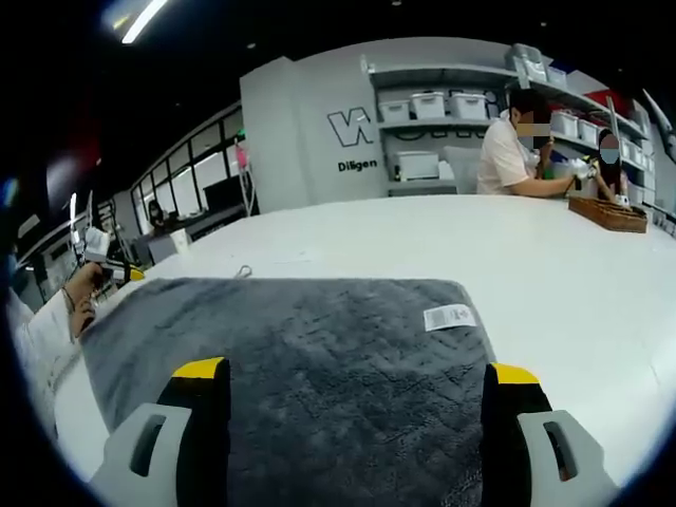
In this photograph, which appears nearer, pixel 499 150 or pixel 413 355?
pixel 413 355

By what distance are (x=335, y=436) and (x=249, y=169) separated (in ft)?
9.585

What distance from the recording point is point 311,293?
286mm

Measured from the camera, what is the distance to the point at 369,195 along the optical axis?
2562 millimetres

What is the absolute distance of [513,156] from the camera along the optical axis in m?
0.706

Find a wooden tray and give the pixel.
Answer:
(607, 213)

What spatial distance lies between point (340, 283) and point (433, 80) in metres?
2.495

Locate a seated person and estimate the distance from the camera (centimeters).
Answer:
(512, 148), 70.1 centimeters

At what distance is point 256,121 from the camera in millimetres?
2245

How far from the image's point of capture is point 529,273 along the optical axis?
0.237 m

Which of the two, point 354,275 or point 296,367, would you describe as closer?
point 296,367

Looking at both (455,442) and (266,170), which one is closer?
(455,442)

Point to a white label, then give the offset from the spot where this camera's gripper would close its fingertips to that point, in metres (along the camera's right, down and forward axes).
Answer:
(450, 317), offset (0.085, -0.003, 0.071)

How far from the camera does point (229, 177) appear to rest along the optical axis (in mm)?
3222

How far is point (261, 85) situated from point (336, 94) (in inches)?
40.61

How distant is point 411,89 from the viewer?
1.840 metres

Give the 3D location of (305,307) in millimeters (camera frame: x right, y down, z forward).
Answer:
(-53, 52, 256)

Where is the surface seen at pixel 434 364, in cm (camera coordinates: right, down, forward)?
(6.5, 7.9, 15.4)

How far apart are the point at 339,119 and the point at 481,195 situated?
2142 mm

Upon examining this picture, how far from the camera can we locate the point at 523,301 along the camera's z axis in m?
0.192
